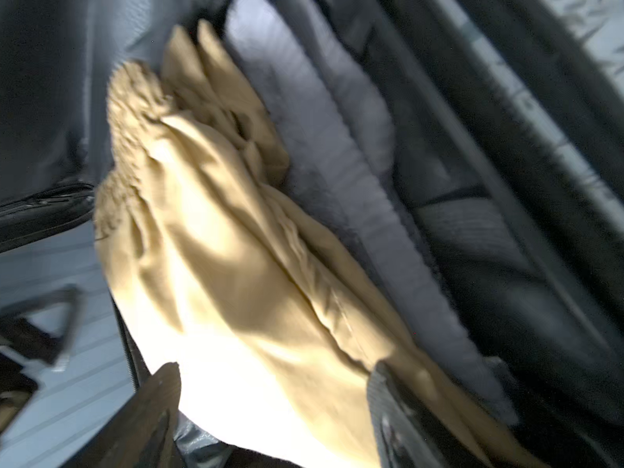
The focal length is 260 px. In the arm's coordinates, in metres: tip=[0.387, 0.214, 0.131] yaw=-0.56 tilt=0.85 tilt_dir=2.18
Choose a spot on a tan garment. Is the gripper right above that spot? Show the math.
Tan garment: pixel (245, 296)
Going straight down, the gripper lands at: (278, 373)
Error right in the image ≈ -0.013 m
Error up in the image ≈ 0.025 m
Image right, in the arm's axes = (cos(yaw), sin(yaw)) = (cos(-0.56), sin(-0.56)) = (0.847, -0.531)
Image up, in the arm's axes = (-sin(yaw), cos(yaw)) = (0.531, 0.847)
Move = error right * image right + error up * image up = -0.013 * (0.847, -0.531) + 0.025 * (0.531, 0.847) = (0.002, 0.028) m
Target = tip + move = (0.387, 0.214) + (0.002, 0.028) = (0.389, 0.242) m
Distance to move = sqrt(0.002^2 + 0.028^2) = 0.028 m
Lined up (within 0.02 m)? 0.028 >= 0.02, so no
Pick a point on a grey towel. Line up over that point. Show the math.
Grey towel: pixel (333, 186)
Going straight down, the gripper lands at: (278, 373)
Error right in the image ≈ -0.003 m
Error up in the image ≈ 0.063 m
Image right, in the arm's axes = (cos(yaw), sin(yaw)) = (cos(-0.56), sin(-0.56)) = (0.847, -0.531)
Image up, in the arm's axes = (-sin(yaw), cos(yaw)) = (0.531, 0.847)
Move = error right * image right + error up * image up = -0.003 * (0.847, -0.531) + 0.063 * (0.531, 0.847) = (0.031, 0.055) m
Target = tip + move = (0.387, 0.214) + (0.031, 0.055) = (0.418, 0.269) m
Distance to move = sqrt(0.031^2 + 0.055^2) = 0.063 m
Lined up before moving (within 0.02 m)? 0.063 >= 0.02, so no
